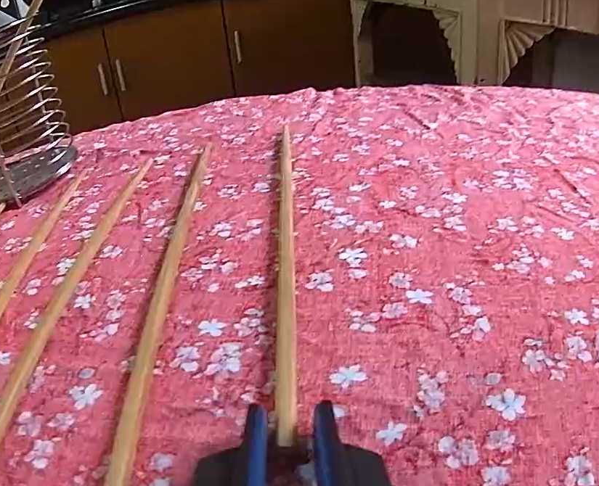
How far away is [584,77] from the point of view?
1303 mm

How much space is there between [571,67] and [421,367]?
5.576 ft

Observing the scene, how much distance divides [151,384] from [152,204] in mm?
138

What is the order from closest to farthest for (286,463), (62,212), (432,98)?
1. (286,463)
2. (62,212)
3. (432,98)

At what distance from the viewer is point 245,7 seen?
49.70 inches

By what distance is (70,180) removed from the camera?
0.309 metres

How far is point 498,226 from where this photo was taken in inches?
8.31

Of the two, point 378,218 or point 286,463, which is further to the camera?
point 378,218

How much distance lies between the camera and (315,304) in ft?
0.563

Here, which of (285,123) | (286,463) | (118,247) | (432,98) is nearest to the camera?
(286,463)

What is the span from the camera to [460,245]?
0.651 feet

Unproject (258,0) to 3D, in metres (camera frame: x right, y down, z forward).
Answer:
(-0.123, -0.773, 1.258)

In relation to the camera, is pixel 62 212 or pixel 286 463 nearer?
pixel 286 463

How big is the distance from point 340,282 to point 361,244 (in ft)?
0.095

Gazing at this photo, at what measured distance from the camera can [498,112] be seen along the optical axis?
380 mm

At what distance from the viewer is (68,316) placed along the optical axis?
17.6 centimetres

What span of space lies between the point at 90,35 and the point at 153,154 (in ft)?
3.882

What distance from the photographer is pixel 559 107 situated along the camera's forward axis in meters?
0.414

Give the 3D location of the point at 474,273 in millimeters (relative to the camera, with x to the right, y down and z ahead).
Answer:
(75, 11, 182)

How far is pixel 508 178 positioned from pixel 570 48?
1526 mm

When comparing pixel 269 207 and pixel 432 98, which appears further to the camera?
pixel 432 98

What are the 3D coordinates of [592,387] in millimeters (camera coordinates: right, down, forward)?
(103, 46, 126)

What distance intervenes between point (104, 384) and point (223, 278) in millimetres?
69
